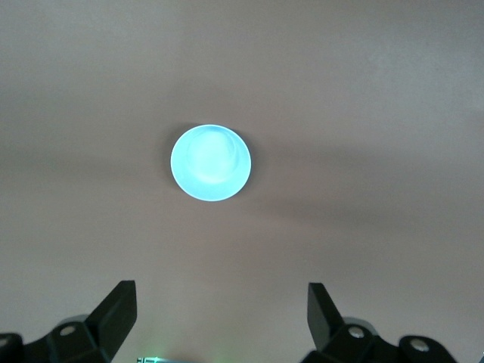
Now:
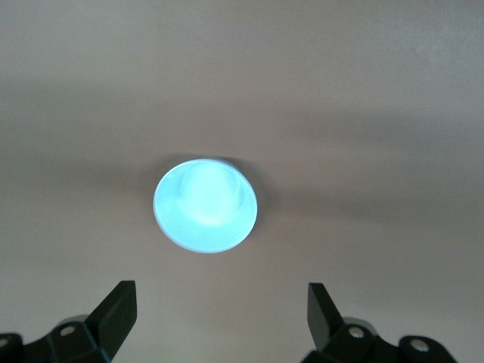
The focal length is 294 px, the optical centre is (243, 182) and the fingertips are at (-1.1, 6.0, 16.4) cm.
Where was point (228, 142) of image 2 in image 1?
[231, 115]
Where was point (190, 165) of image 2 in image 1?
[200, 130]
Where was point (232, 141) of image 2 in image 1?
[234, 114]
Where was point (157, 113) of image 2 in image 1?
[177, 89]
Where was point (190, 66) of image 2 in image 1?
[207, 54]
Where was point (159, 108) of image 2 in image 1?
[178, 85]
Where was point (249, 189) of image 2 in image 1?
[245, 151]
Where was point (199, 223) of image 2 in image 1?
[200, 180]
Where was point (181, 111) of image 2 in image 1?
[196, 89]
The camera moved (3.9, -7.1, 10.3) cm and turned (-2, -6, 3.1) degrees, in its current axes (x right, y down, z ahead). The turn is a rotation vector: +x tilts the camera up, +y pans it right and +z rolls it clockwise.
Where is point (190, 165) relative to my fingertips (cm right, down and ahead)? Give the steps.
Same point in image 1: (200, 130)
Lens distortion: small
With the camera's turn undone = (200, 130) rotated by (2, 6, -3.1) degrees = (228, 122)
Disparity in y = 122 - 165 = -43 px
Pixels from centre = 122 - 182 = -60 px
Depth = (focal length * move down - pixels from centre * move ahead) / disparity = (294 * (-7.1) - (-60) * 10.3) / (-43) = (-2087.4 - (-618)) / (-43) = -1469.4 / (-43) = 34.2 cm
Right of the camera = (x - centre x) * depth / focal length = (190 - 243) * 34.2 / 294 = -6.2 cm
Down from the camera = (y - centre y) * depth / focal length = (165 - 182) * 34.2 / 294 = -2.0 cm
Offset = (right, down, depth) - fingertips = (-6.2, -2.0, 34.2) - (-1.1, 6.0, 16.4) = (-5.1, -8.0, 17.8) cm
Between the fingers? no
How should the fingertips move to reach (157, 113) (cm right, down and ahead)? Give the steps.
Same point in image 1: (177, 89)
Lens distortion: small
With the camera's turn undone = (177, 89) rotated by (2, 6, -3.1) degrees = (203, 82)
Disparity in x = 203 - 157 = 46 px
Pixels from centre = 203 - 243 = -40 px
Depth = (focal length * move right - pixels from centre * move ahead) / disparity = (294 * 3.9 - (-40) * 10.3) / 46 = (1146.6 - (-412)) / 46 = 1558.6 / 46 = 33.9 cm
Right of the camera = (x - centre x) * depth / focal length = (157 - 243) * 33.9 / 294 = -9.9 cm
Down from the camera = (y - centre y) * depth / focal length = (113 - 182) * 33.9 / 294 = -8.0 cm
Offset = (right, down, depth) - fingertips = (-9.9, -8.0, 33.9) - (-1.1, 6.0, 16.4) = (-8.8, -14.0, 17.5) cm
Between the fingers? no
